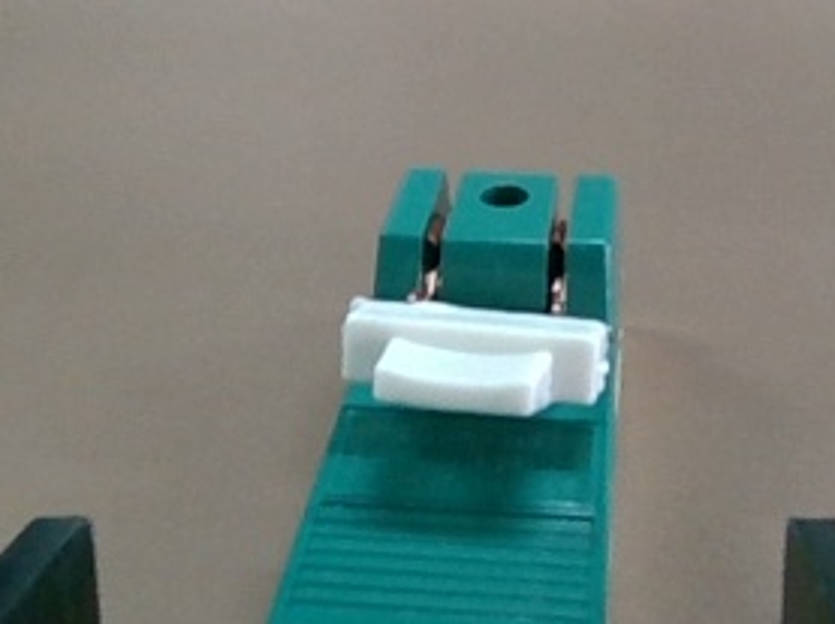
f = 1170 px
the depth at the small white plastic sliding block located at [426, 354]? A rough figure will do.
17 cm
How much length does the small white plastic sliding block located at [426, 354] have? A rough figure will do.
4 cm
